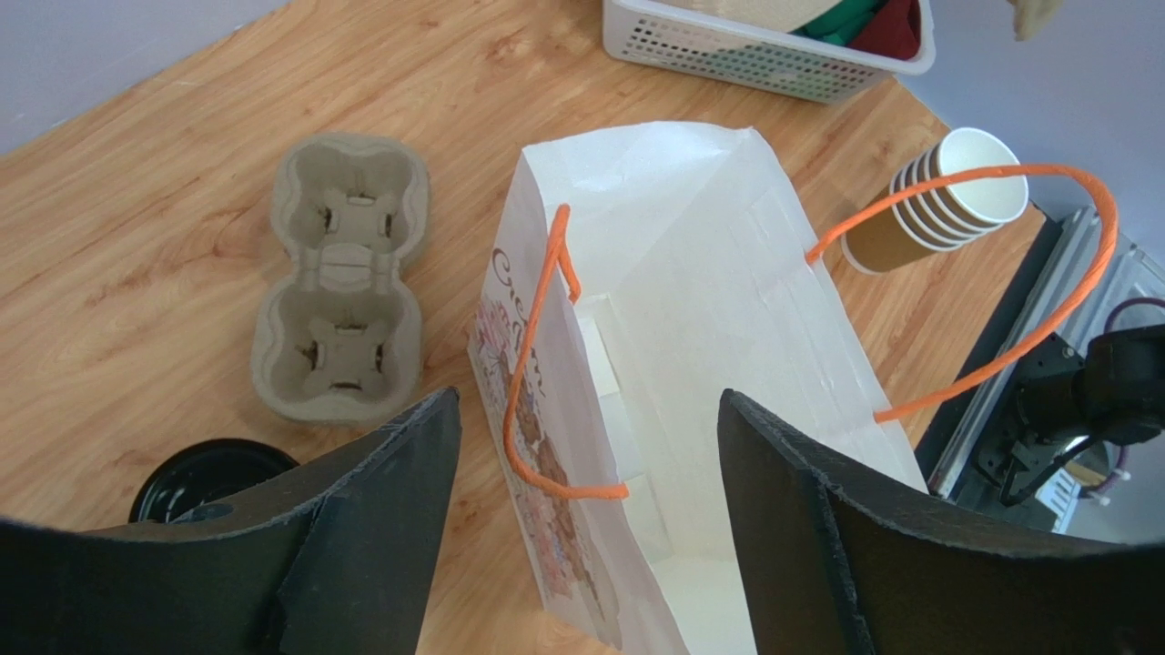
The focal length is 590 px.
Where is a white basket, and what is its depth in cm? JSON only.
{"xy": [661, 35], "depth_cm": 54.6}
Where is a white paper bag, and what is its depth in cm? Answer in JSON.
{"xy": [705, 315], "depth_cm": 35.3}
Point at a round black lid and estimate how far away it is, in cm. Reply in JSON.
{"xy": [220, 467], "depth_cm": 33.2}
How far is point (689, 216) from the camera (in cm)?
33.1
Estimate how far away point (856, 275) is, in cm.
60.2
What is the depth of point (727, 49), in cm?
55.7
